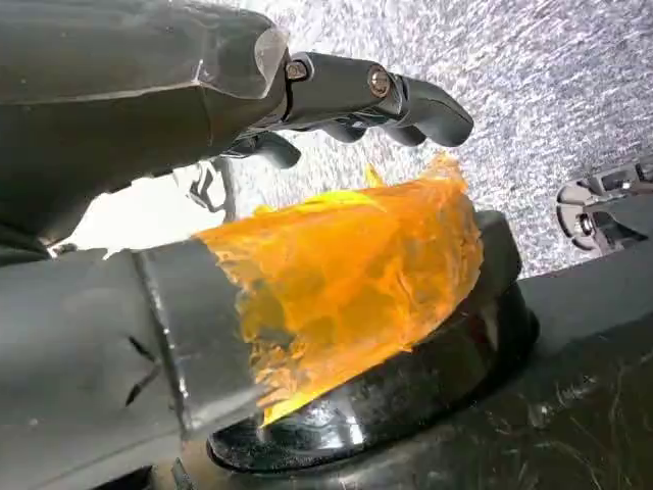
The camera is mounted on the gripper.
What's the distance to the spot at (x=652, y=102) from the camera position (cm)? 43.5 cm
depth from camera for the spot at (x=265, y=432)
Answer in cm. 10.5 cm
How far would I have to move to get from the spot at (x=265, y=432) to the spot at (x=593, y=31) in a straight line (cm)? 54.2 cm
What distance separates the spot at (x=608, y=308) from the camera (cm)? 11.9 cm
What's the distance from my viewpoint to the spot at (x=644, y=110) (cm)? 44.2 cm
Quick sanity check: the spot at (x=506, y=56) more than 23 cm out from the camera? yes
